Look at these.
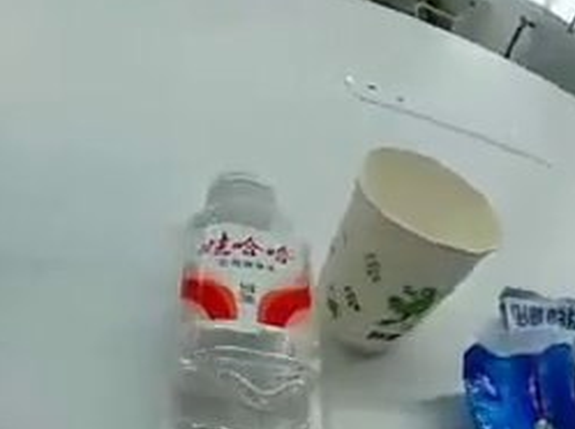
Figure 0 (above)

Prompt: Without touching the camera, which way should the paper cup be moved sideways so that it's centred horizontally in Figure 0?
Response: Left.

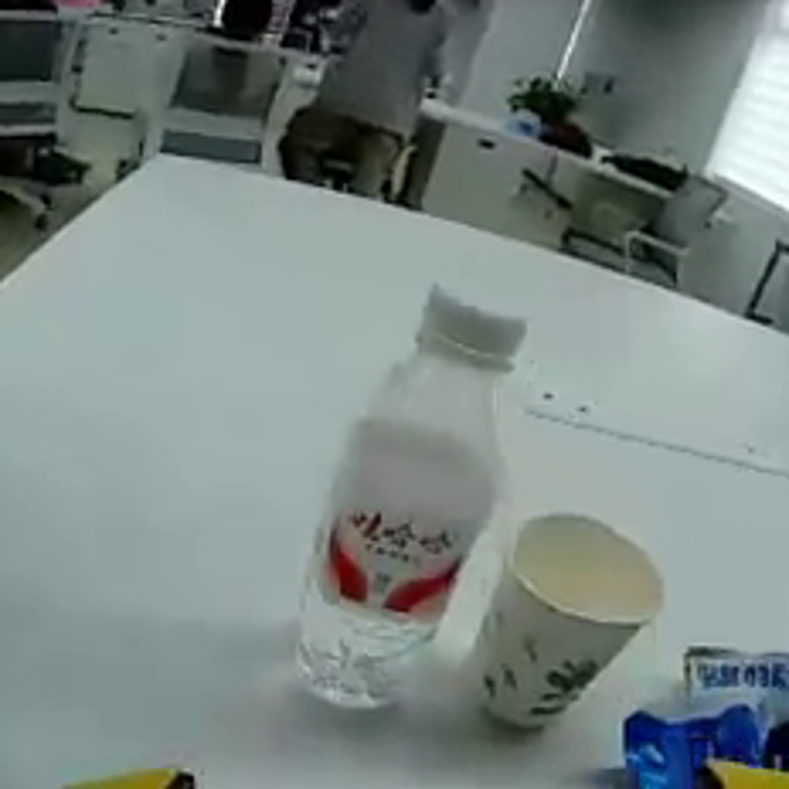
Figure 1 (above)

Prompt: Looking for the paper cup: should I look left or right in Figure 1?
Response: Right.

